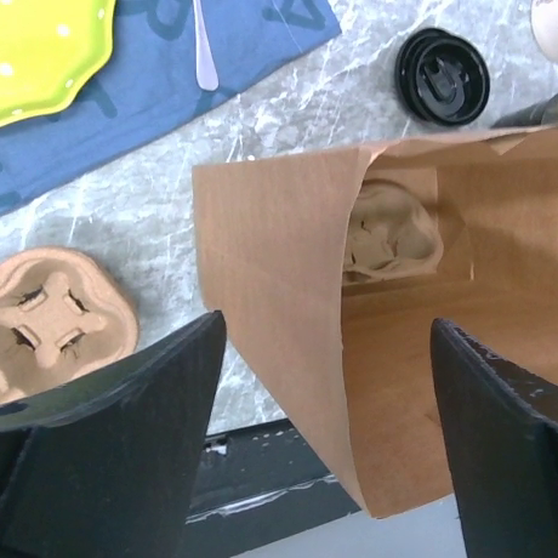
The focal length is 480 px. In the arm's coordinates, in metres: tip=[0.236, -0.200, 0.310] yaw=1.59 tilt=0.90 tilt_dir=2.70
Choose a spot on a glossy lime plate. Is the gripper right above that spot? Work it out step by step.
Glossy lime plate: at (35, 33)
Going straight down, the gripper lands at: (174, 258)
Offset right in the image ≈ -0.094 m
Offset up in the image ≈ 0.167 m
Image right, in the arm's axes = (cos(yaw), sin(yaw)) = (cos(1.59), sin(1.59)) = (-0.019, 1.000)
Image up, in the arm's axes = (-sin(yaw), cos(yaw)) = (-1.000, -0.019)
Move = offset right × image right + offset up × image up = -0.094 × (-0.019, 1.000) + 0.167 × (-1.000, -0.019) = (-0.165, -0.097) m
Goal = tip + move = (0.236, -0.200) + (-0.165, -0.097) = (0.071, -0.297) m
Distance to move = √((-0.165)² + (-0.097)²) = 0.191 m
Lined up (within 0.02 m)? 0.191 ≥ 0.02, so no
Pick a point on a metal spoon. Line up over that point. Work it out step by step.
Metal spoon: at (205, 66)
Going straight down, the gripper lands at: (174, 258)
Offset right in the image ≈ 0.027 m
Offset up in the image ≈ 0.163 m
Image right, in the arm's axes = (cos(yaw), sin(yaw)) = (cos(1.59), sin(1.59)) = (-0.019, 1.000)
Image up, in the arm's axes = (-sin(yaw), cos(yaw)) = (-1.000, -0.019)
Move = offset right × image right + offset up × image up = 0.027 × (-0.019, 1.000) + 0.163 × (-1.000, -0.019) = (-0.164, 0.024) m
Goal = tip + move = (0.236, -0.200) + (-0.164, 0.024) = (0.072, -0.176) m
Distance to move = √((-0.164)² + 0.024²) = 0.166 m
Lined up before moving (within 0.02 m)? 0.166 ≥ 0.02, so no
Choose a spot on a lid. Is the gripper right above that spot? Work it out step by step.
Lid: at (442, 78)
Going straight down, the gripper lands at: (174, 258)
Offset right in the image ≈ 0.256 m
Offset up in the image ≈ 0.178 m
Image right, in the arm's axes = (cos(yaw), sin(yaw)) = (cos(1.59), sin(1.59)) = (-0.019, 1.000)
Image up, in the arm's axes = (-sin(yaw), cos(yaw)) = (-1.000, -0.019)
Move = offset right × image right + offset up × image up = 0.256 × (-0.019, 1.000) + 0.178 × (-1.000, -0.019) = (-0.183, 0.253) m
Goal = tip + move = (0.236, -0.200) + (-0.183, 0.253) = (0.053, 0.053) m
Distance to move = √((-0.183)² + 0.253²) = 0.312 m
Lined up (within 0.02 m)? 0.312 ≥ 0.02, so no
